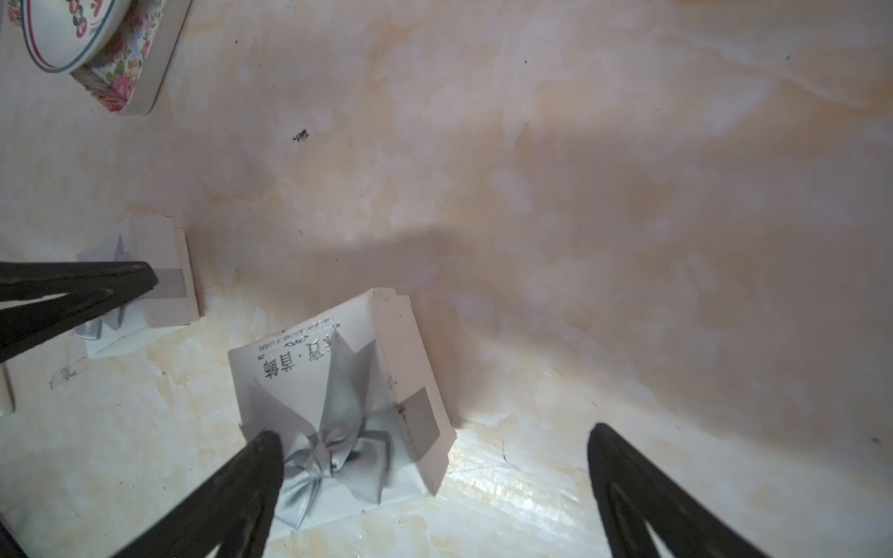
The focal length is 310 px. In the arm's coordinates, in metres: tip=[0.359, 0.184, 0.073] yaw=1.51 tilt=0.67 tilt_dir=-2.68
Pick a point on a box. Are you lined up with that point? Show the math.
Box: at (361, 340)
Spot straight below the gripper: (484, 393)
Offset right in the image ≈ -0.037 m
Offset up in the image ≈ 0.027 m
Image right, in the arm's axes = (cos(yaw), sin(yaw)) = (cos(1.51), sin(1.51)) = (0.061, 0.998)
Image up, in the arm's axes = (-sin(yaw), cos(yaw)) = (-0.998, 0.061)
Move = offset right * image right + offset up * image up = -0.037 * (0.061, 0.998) + 0.027 * (-0.998, 0.061) = (-0.029, -0.035) m
Goal = tip + move = (0.359, 0.184) + (-0.029, -0.035) = (0.330, 0.149) m
Distance to move = sqrt((-0.029)^2 + (-0.035)^2) = 0.045 m
Lined up (within 0.02 m)? 0.045 >= 0.02, so no
